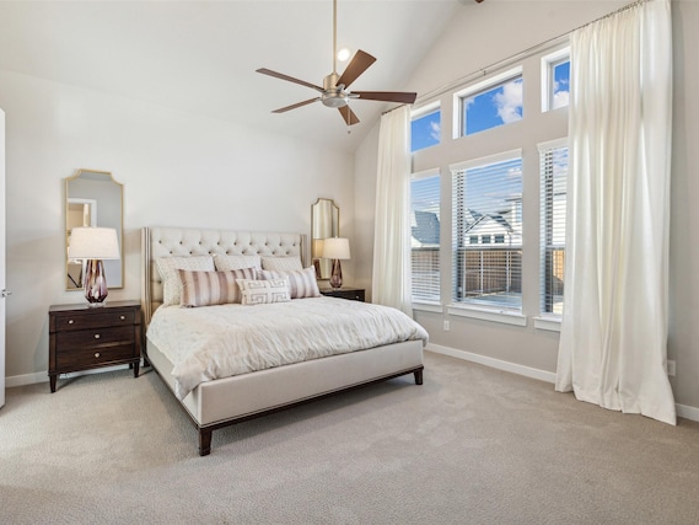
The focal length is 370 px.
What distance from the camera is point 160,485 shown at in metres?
1.92

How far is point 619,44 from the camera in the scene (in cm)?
299

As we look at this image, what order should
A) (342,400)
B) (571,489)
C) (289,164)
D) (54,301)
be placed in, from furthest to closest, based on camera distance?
(289,164) > (54,301) > (342,400) > (571,489)

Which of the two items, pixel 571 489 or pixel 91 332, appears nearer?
pixel 571 489

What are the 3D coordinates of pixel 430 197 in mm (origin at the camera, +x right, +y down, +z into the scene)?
(1040, -836, 4826)

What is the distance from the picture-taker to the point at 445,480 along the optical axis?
78.1 inches

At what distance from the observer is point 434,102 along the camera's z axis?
4.70 m

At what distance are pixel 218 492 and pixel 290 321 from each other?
1.17 m

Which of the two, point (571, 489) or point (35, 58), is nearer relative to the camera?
point (571, 489)

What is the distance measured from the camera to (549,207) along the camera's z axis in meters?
3.63

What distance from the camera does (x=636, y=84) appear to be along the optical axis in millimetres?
2882

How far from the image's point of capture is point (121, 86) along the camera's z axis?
3855 mm

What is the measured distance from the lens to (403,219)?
4873 millimetres

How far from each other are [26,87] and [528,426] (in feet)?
17.0

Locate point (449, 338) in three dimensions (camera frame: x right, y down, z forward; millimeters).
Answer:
(1199, 919, 4534)

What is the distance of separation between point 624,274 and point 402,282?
2465mm

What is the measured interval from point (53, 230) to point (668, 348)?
17.9 ft

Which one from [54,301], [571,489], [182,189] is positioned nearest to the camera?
[571,489]

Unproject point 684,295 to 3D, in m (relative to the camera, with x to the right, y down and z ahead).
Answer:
(2.49, 0.25, 2.80)

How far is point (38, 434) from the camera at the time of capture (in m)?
2.46

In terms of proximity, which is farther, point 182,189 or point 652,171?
point 182,189

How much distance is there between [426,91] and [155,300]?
405 cm

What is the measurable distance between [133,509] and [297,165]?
4.41 metres
